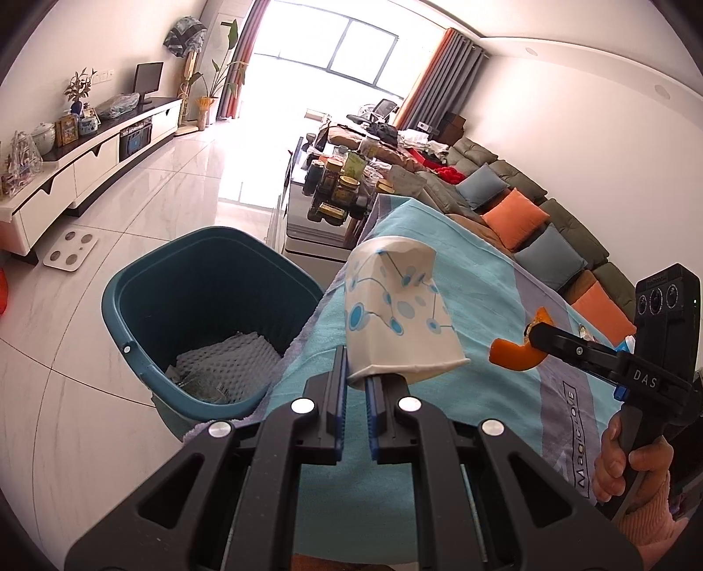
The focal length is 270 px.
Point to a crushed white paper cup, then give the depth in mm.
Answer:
(395, 312), 121 mm

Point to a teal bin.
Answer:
(145, 281)

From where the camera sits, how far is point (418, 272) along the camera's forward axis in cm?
14.4

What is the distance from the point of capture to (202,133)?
221.6cm

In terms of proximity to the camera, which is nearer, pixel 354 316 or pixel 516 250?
pixel 354 316

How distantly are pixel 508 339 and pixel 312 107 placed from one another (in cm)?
498.2

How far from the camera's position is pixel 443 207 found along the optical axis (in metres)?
1.831

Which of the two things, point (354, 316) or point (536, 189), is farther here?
point (536, 189)

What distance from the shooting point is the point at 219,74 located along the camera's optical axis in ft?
6.745

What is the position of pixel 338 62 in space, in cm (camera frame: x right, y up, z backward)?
(-27.8, 388.4, -357.4)

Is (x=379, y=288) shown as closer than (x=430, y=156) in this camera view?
Yes

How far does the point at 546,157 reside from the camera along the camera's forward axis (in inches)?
72.04

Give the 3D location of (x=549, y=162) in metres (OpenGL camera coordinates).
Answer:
(1.772, 1.096, -1.807)

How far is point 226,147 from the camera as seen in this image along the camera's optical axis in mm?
2120

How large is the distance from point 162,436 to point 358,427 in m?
0.760

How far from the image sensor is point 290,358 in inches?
6.66

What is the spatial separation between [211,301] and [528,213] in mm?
1983

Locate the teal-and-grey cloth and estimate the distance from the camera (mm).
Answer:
(478, 281), 329 mm

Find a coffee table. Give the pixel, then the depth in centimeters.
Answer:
[317, 219], 100.3 centimeters

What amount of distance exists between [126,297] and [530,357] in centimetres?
36.4

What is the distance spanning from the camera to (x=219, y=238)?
298 millimetres

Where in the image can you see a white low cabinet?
[88, 162]

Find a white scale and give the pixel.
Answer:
(70, 250)
